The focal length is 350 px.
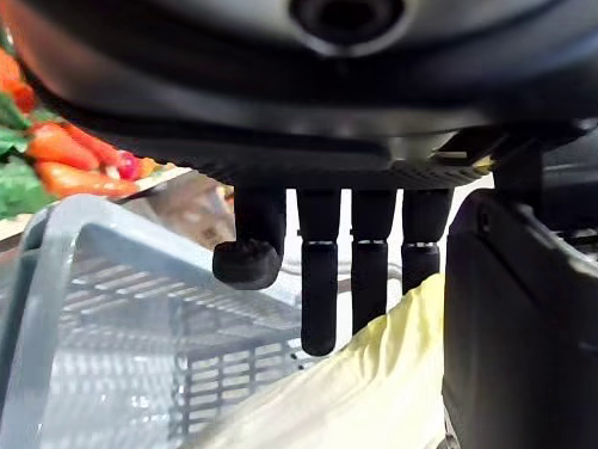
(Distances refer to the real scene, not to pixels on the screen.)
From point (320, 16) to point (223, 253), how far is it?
0.089m

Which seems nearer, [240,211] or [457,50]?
[457,50]

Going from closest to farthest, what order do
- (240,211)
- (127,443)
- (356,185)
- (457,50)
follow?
(457,50), (356,185), (240,211), (127,443)

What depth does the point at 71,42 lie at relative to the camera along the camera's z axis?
0.157ft

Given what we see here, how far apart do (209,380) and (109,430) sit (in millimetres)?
101

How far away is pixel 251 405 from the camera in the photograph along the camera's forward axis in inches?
5.24

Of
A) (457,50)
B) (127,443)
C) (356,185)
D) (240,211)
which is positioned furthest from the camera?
(127,443)

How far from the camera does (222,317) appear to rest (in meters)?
0.362

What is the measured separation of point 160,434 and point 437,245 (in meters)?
0.385

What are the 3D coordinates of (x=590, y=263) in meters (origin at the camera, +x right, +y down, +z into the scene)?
(0.034, 0.004, 0.038)

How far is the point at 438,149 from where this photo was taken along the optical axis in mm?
62

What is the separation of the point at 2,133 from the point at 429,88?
1.584 ft

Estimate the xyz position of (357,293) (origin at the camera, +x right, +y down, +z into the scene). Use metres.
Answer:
(0.024, 0.029, 0.144)

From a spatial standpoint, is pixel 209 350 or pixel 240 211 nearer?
pixel 240 211

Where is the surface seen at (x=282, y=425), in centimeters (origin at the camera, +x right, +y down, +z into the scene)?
(-0.6, 6.8, 11.8)

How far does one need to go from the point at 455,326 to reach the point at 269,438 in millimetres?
80

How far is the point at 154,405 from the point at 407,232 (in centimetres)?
37.3

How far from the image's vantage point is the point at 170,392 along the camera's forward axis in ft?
1.324

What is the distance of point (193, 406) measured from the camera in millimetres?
405

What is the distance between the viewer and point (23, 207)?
40.0cm

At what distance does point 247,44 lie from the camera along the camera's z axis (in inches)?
1.82

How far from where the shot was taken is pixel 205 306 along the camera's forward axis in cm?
33.5
